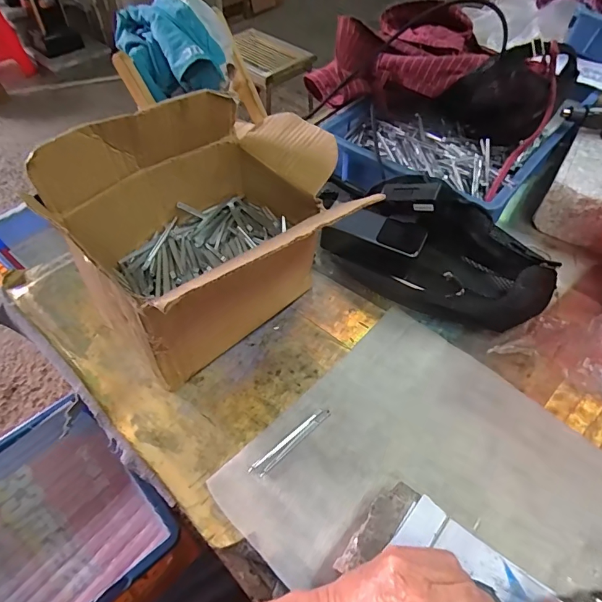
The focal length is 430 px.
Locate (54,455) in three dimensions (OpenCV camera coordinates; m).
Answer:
(-0.387, 0.241, 0.661)

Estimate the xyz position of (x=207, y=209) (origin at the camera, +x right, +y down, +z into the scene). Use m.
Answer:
(-0.115, -0.112, 0.523)

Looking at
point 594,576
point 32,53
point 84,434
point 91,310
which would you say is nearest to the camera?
point 594,576

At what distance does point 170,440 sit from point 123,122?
0.303 m

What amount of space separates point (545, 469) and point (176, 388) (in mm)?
374

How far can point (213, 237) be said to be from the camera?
0.496m

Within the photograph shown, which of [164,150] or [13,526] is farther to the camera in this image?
[13,526]

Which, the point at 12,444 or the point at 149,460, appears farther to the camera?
the point at 12,444

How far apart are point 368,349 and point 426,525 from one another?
195 millimetres

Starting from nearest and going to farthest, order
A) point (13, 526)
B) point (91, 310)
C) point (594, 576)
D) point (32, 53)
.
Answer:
1. point (594, 576)
2. point (91, 310)
3. point (13, 526)
4. point (32, 53)

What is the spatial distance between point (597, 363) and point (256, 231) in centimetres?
40.6

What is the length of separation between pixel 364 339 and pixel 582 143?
1.440ft

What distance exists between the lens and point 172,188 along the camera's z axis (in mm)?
483

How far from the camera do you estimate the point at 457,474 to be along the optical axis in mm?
411

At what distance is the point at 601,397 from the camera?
0.458 metres

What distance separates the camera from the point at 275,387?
18.28 inches

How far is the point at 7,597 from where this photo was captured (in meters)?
0.539

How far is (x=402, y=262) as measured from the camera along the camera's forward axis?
1.843 ft

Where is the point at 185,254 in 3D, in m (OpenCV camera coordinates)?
(-0.128, -0.051, 0.470)

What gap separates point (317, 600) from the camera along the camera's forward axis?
0.894ft

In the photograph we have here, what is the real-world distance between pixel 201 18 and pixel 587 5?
710mm

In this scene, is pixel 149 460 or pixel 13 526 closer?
pixel 149 460

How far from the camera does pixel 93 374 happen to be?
45.8 cm
